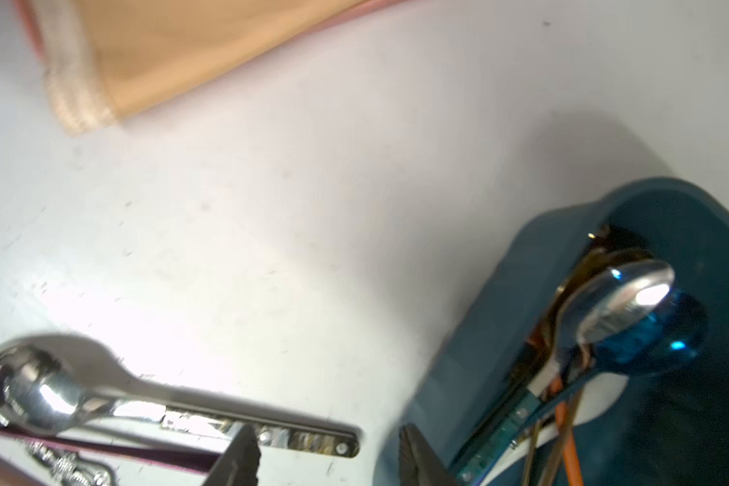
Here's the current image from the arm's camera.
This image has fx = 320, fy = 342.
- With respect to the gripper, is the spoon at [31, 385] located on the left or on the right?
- Hmm, left.
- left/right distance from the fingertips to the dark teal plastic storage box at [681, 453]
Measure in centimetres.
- It comes to 21.4cm right.
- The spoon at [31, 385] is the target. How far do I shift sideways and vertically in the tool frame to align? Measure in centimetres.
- You'd move 15.7cm left and 4.8cm down.
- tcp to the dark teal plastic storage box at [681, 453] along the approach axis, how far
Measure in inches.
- Estimated 2.4in.
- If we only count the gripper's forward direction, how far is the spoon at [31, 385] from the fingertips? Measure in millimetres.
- 63mm in the pointing direction.
